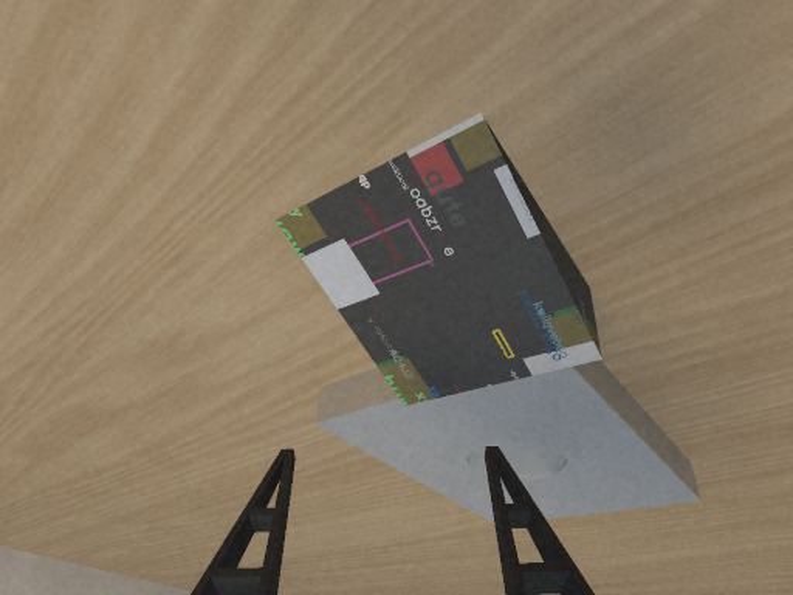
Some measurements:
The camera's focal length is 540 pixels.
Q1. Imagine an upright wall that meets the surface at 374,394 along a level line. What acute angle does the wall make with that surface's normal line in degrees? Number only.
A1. 90

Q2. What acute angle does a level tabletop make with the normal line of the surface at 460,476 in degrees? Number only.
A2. 90

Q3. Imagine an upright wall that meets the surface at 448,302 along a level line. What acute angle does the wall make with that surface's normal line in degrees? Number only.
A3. 20

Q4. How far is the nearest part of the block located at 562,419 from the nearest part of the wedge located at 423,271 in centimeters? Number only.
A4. 0.4

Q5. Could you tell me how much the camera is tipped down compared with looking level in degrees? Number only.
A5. 38

